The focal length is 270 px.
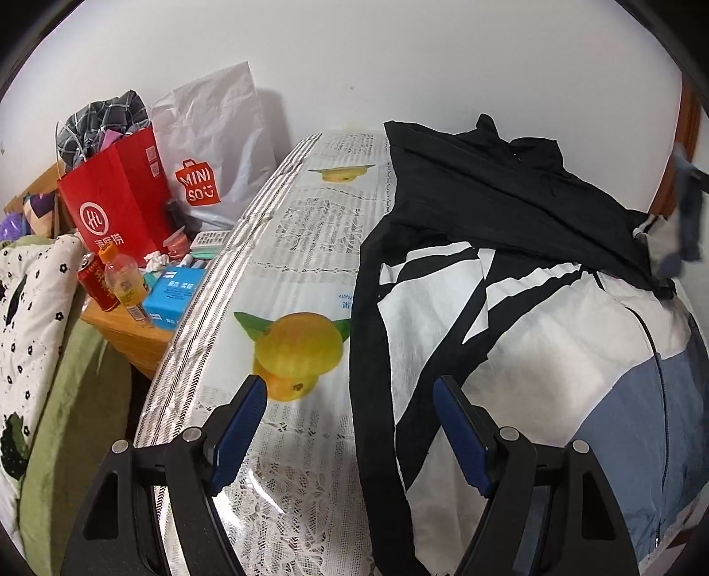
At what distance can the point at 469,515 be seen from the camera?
0.298ft

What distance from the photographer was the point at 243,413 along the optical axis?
8.4 centimetres

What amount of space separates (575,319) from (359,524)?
20.9 cm

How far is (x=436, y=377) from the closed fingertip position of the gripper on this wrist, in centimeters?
4.6

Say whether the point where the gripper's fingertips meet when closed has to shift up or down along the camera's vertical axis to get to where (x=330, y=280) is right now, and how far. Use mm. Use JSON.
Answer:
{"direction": "up", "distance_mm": 53}

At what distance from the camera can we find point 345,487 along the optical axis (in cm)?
11.0

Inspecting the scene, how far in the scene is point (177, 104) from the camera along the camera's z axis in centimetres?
27.0

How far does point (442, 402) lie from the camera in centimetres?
9.9

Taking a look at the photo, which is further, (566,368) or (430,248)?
(430,248)

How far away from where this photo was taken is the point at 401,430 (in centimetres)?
11.4

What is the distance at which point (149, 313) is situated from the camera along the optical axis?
325 millimetres

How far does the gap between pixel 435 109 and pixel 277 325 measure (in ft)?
1.554

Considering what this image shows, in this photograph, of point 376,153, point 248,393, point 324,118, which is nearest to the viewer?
point 248,393

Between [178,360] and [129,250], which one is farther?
[129,250]

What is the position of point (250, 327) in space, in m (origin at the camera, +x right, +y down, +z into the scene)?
(-0.065, 0.014, 0.165)

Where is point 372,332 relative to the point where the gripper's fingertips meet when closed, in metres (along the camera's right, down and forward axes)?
(0.012, -0.021, 0.010)

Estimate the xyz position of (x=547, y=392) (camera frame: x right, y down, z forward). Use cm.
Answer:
(12.4, 5.4, 13.2)

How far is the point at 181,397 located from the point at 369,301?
12.8cm

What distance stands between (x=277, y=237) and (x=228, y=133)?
11.73 inches

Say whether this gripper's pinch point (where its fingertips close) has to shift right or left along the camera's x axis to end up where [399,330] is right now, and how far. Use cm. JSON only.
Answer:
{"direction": "right", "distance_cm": 2.6}

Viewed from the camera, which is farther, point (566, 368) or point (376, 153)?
point (376, 153)

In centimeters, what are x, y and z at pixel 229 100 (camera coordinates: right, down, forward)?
(-20.0, -33.9, 31.8)

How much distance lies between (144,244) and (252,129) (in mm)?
295

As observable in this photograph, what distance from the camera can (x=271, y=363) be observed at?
15.1 centimetres

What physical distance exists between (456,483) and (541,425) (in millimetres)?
65

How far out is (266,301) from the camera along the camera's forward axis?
179mm

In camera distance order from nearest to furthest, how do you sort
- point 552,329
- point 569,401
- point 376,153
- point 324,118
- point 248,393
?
point 248,393
point 569,401
point 552,329
point 376,153
point 324,118
